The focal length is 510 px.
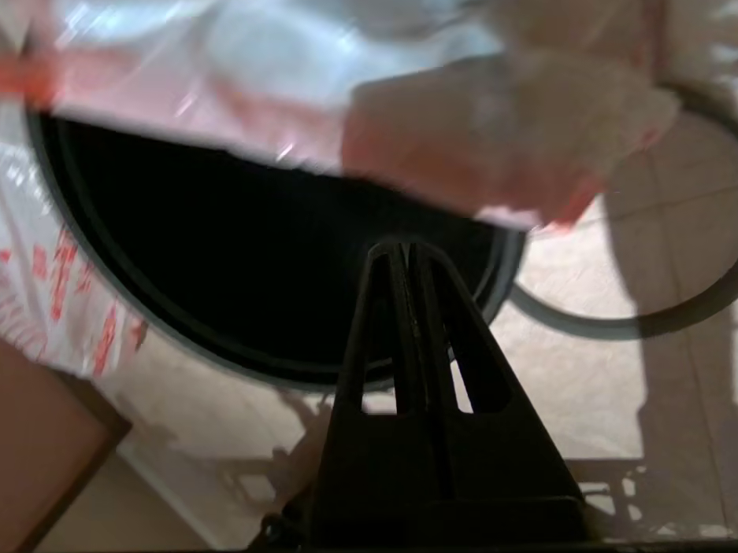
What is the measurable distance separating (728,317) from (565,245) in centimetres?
17.3

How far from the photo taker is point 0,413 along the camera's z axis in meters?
0.764

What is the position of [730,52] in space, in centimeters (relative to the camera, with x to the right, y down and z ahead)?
(26.9, -16.7, 36.7)

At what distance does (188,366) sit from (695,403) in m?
0.692

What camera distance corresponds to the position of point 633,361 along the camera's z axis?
54.2 centimetres

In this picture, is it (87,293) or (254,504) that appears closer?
(87,293)

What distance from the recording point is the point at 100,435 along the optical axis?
2.923 ft

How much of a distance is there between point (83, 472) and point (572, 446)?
2.601 ft

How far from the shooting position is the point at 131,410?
89.9 centimetres

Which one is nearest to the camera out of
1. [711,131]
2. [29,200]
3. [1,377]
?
[711,131]

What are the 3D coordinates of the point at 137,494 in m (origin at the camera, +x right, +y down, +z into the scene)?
(-0.480, 0.452, 1.031)

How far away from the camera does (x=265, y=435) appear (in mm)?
837

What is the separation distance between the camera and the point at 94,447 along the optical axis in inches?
34.58

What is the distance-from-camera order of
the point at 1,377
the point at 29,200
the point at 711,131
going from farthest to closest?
the point at 1,377 > the point at 29,200 > the point at 711,131

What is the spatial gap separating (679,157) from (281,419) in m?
0.643

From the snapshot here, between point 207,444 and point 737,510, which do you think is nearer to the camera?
point 737,510

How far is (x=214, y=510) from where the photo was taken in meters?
1.046

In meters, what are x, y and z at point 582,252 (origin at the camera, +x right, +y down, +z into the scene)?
(0.209, -0.024, 0.491)

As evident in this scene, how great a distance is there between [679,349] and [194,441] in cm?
78.6

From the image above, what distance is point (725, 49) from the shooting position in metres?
0.368

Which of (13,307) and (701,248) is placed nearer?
(701,248)

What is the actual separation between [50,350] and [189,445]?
1.144 ft

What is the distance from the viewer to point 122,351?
72.6cm
